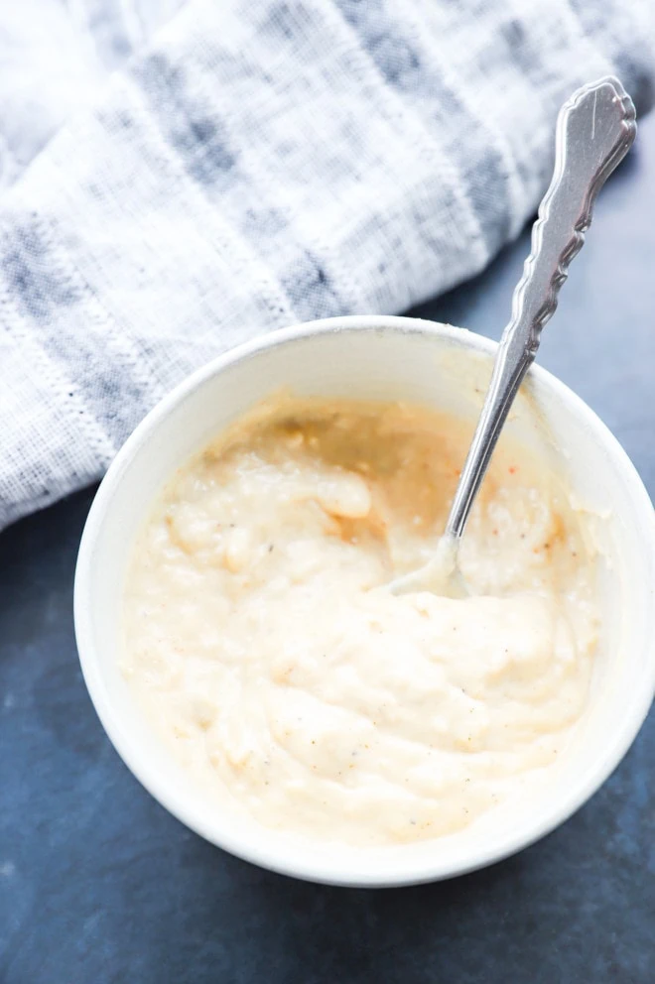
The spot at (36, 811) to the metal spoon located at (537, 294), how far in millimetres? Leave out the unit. 157
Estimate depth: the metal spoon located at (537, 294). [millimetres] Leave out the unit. 323
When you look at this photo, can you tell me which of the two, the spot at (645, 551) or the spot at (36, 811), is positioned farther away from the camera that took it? spot at (36, 811)
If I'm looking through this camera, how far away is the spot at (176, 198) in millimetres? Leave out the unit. 370
